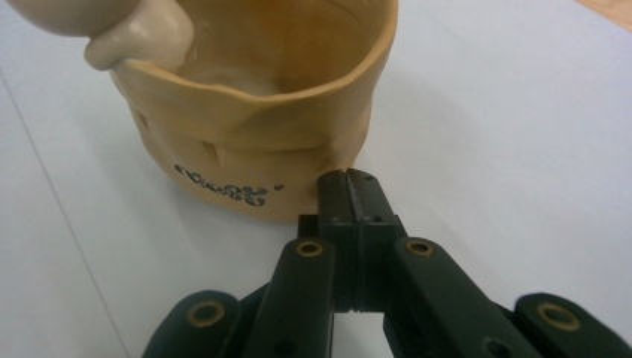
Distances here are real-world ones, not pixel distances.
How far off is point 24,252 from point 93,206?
0.029m

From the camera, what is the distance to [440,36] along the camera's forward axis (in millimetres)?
186

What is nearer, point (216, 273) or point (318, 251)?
point (318, 251)

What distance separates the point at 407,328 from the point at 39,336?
128mm

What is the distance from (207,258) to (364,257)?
7.4 cm

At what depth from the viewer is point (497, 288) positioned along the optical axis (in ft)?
0.401

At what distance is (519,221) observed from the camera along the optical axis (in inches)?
5.29

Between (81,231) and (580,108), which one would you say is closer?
(81,231)

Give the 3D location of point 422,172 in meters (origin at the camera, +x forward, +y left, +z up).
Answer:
(0.144, -0.048, 0.003)

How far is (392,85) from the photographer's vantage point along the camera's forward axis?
0.552ft

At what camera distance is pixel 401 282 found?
0.212 feet

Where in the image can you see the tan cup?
(261, 127)

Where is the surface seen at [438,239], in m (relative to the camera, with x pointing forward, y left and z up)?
(0.131, -0.050, -0.025)

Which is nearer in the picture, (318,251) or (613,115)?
(318,251)

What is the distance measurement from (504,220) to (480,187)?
0.054 ft

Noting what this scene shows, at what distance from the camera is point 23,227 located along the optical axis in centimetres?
13.1

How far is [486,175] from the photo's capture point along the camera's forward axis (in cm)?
14.4

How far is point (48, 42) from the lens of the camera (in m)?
0.180
